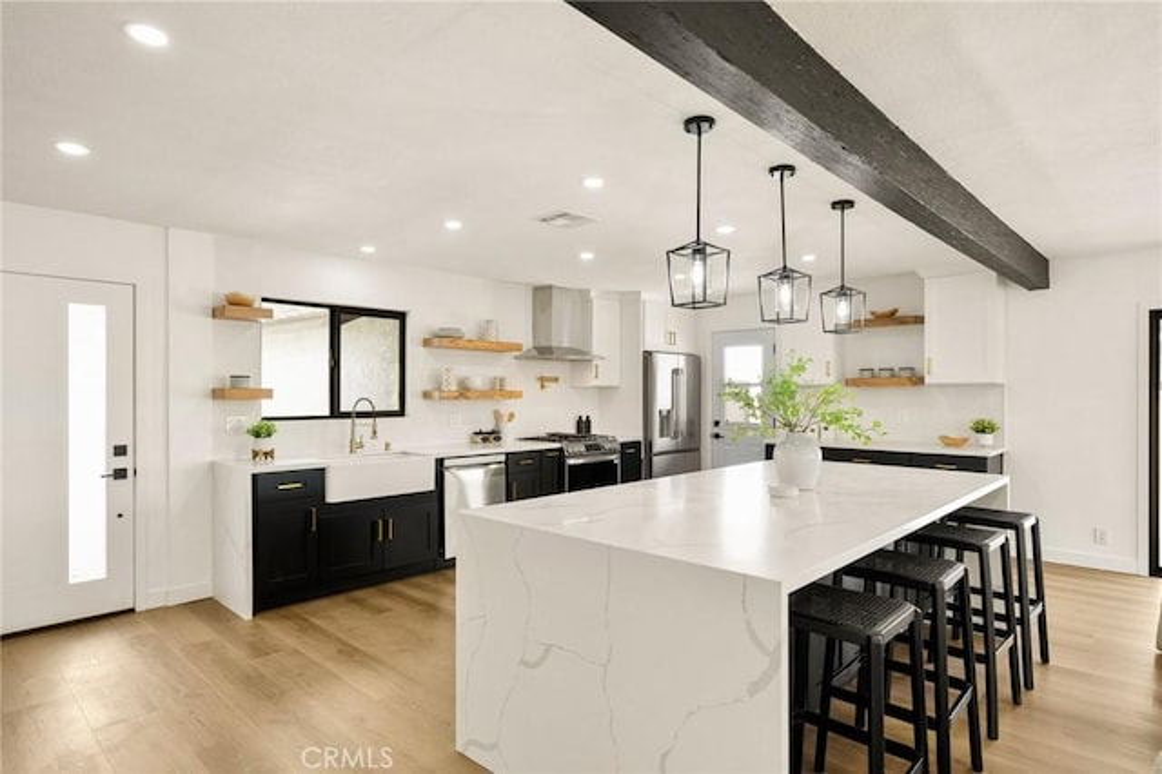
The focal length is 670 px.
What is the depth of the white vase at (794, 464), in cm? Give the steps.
Opposite edges: (800, 432), (800, 490)
Real span ~ 26.4 cm
Span in the image = 490 - 432 = 58 px
Distance from the camera = focal length * real span / span in the image = 670 * 26.4 / 58 = 305.0 cm
